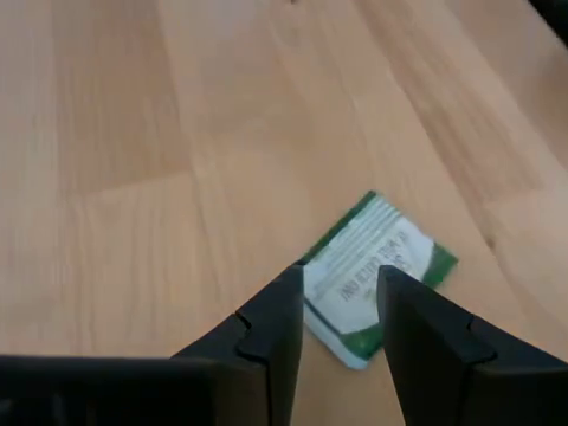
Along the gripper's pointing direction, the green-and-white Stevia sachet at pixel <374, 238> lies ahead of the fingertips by 0.030 m.
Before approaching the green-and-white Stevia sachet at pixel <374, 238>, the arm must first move 0.019 m to the right and 0.001 m up.
